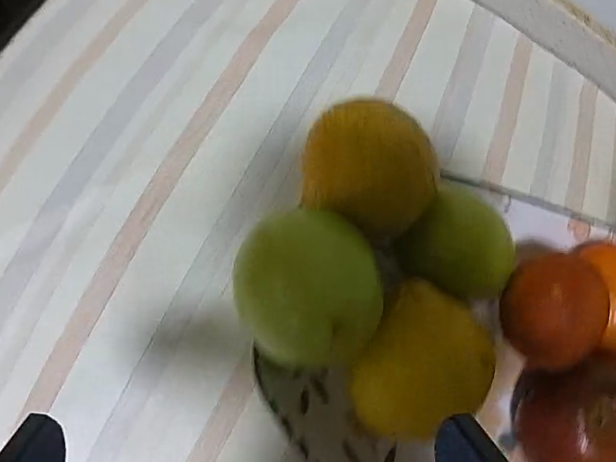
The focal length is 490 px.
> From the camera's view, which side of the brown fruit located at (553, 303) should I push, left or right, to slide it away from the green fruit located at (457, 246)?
left
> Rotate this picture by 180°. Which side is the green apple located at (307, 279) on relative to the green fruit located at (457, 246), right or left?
right
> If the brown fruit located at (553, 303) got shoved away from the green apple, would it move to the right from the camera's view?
yes
